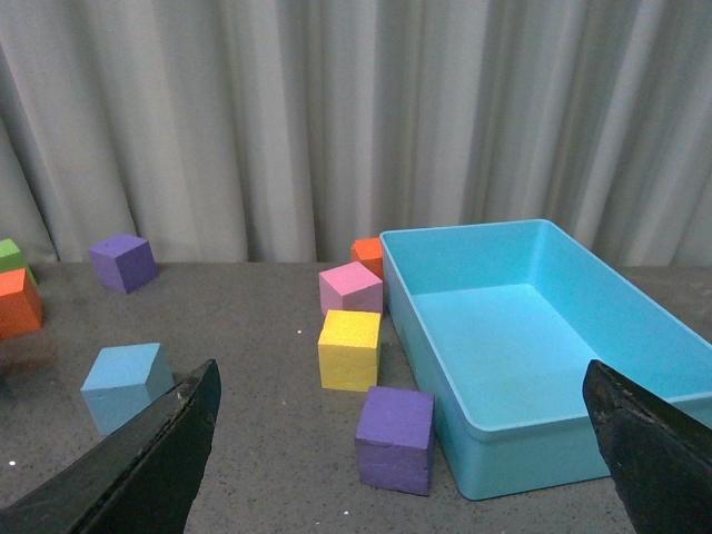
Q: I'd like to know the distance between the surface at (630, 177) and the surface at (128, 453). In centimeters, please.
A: Roughly 77.8 cm.
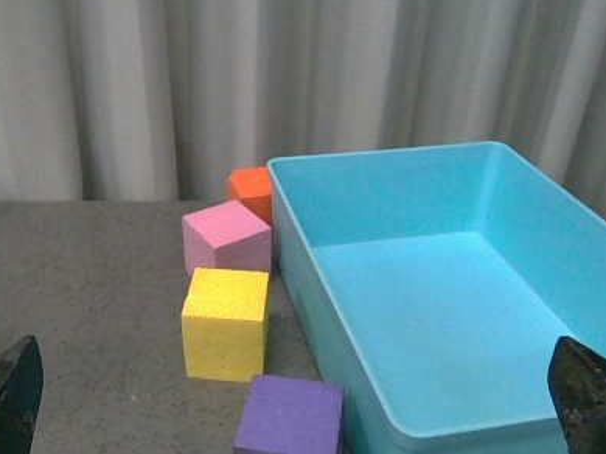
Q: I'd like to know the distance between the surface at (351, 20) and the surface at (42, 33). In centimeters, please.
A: Roughly 31.9 cm.
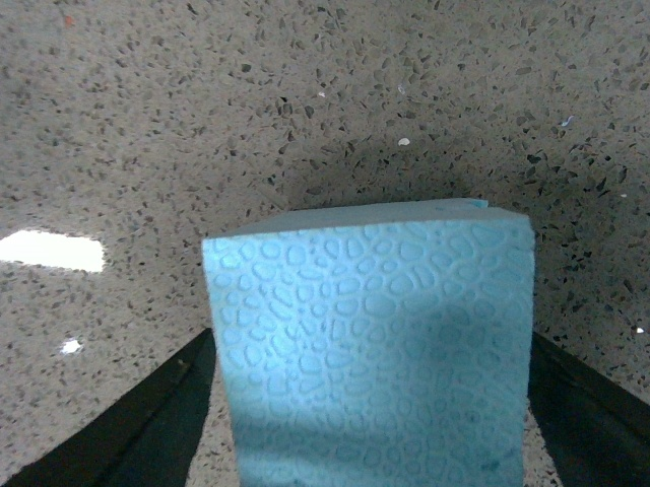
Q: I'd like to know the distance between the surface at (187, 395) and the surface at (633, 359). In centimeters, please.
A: Roughly 12.6 cm.
